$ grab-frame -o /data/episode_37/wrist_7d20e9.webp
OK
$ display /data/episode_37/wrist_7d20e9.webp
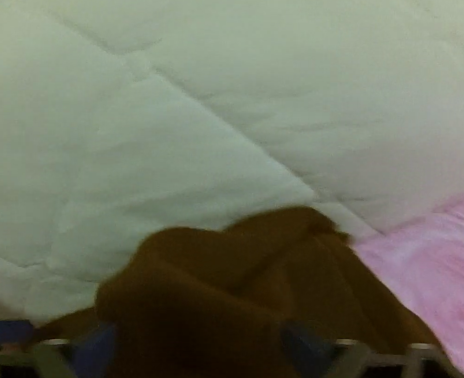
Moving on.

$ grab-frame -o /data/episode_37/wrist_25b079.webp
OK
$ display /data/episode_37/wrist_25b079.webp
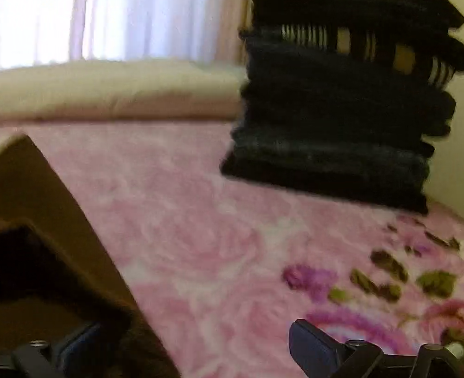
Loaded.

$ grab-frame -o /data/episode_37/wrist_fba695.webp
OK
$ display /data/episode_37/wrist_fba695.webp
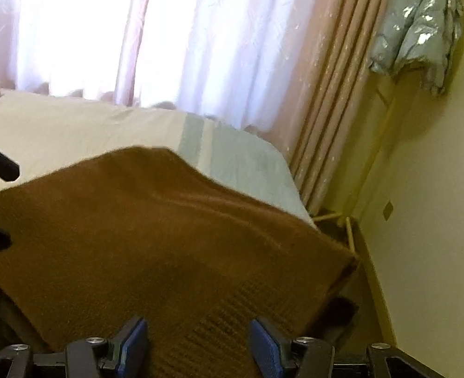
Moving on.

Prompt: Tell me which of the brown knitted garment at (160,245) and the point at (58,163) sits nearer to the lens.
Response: The brown knitted garment at (160,245).

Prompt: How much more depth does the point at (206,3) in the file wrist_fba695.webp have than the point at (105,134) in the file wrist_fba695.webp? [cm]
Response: 51.7 cm.

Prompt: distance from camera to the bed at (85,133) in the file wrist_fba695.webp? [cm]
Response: 95.8 cm.

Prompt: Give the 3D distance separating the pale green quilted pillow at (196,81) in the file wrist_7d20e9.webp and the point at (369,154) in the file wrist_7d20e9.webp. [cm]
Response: 13.5 cm.

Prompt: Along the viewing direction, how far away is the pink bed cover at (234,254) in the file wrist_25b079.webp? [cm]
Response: 33.6 cm.

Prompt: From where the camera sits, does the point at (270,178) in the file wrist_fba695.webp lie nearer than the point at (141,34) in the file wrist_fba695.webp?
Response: Yep.

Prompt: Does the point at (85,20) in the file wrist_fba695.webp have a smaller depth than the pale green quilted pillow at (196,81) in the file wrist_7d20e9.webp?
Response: Nope.

